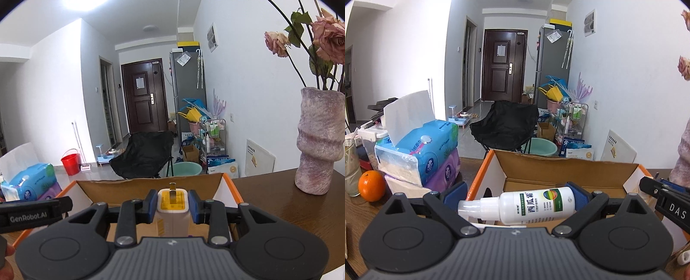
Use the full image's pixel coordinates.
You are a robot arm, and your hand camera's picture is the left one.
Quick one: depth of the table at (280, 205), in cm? 26.9 centimeters
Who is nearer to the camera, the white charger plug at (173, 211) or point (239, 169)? The white charger plug at (173, 211)
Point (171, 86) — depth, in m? 4.138 meters
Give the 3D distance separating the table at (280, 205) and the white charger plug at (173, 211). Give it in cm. 28.1 centimeters
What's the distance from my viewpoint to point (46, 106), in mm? 2097 millimeters
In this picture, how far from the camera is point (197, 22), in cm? 214.4 centimeters
